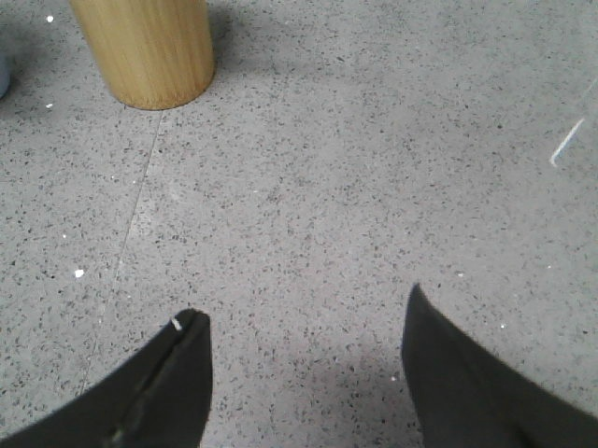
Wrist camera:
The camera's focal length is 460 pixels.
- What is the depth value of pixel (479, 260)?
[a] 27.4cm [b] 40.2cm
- a
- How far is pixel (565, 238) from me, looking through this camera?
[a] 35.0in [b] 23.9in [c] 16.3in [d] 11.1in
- d
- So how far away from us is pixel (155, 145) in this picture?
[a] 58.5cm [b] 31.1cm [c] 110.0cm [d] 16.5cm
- b
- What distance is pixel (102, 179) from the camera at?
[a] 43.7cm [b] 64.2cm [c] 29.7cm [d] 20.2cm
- c
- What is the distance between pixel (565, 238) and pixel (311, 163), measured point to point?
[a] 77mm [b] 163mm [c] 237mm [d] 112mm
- b
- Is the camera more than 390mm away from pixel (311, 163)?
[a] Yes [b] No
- b
